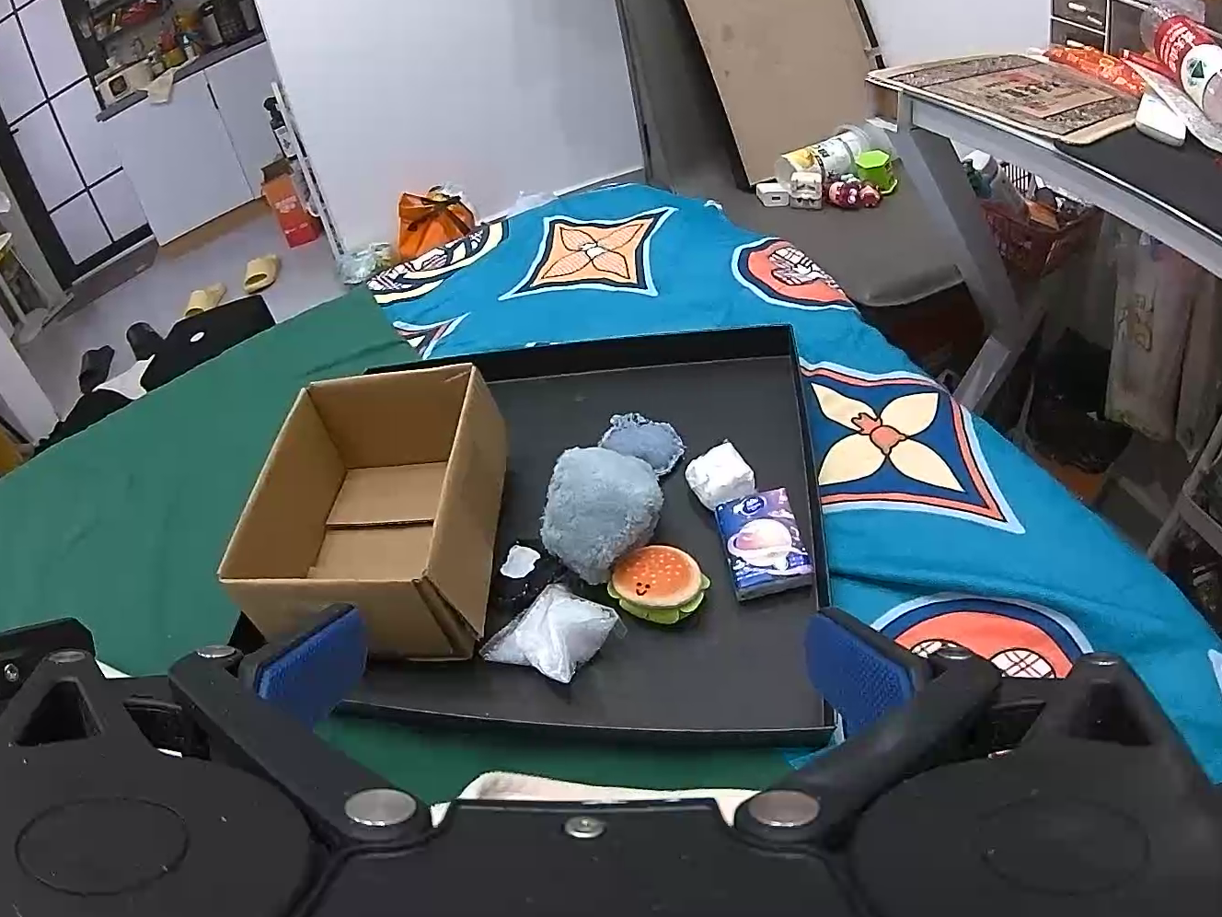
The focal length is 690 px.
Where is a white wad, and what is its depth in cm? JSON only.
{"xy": [718, 470], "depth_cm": 47.3}
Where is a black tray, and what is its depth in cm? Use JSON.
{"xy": [748, 691], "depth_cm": 38.0}
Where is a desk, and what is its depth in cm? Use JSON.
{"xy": [1119, 158], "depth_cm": 32.0}
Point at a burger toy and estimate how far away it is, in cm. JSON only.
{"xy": [656, 580], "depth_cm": 41.7}
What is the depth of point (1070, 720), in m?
0.065
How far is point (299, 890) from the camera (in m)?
0.043
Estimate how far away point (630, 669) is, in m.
0.407
